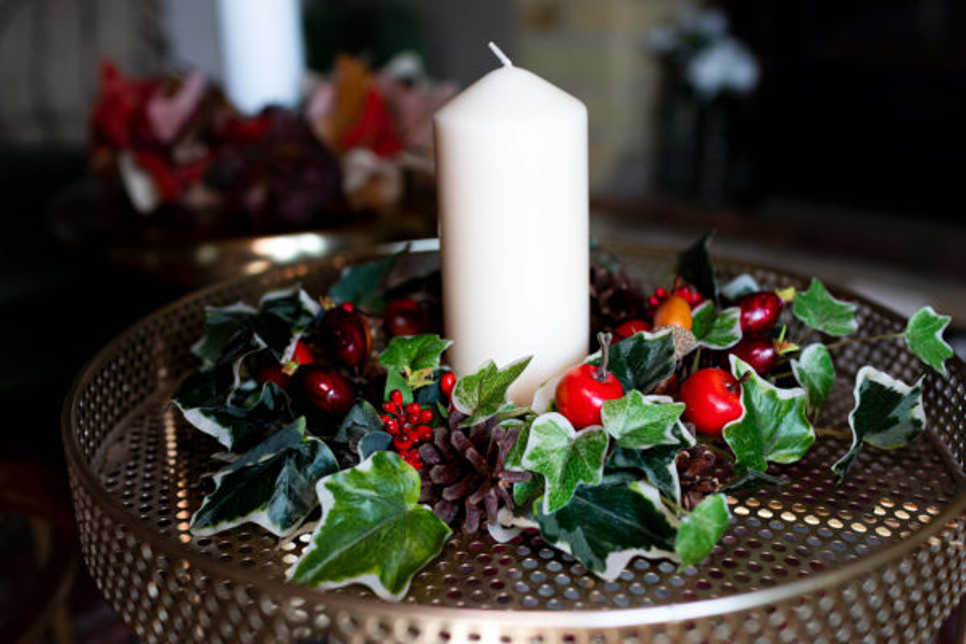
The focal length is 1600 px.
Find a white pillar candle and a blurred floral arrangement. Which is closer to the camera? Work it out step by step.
White pillar candle: pixel (514, 226), depth ≈ 66.6 cm
Blurred floral arrangement: pixel (264, 147), depth ≈ 117.5 cm
Comparison: 66.6 < 117.5
Closer to the camera: white pillar candle
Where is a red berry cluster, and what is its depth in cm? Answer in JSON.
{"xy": [408, 427], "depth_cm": 64.9}
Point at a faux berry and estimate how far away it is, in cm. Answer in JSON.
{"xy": [588, 390], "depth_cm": 64.1}
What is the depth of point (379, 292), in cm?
80.4
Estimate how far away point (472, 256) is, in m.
0.678
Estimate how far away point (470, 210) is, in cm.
66.8
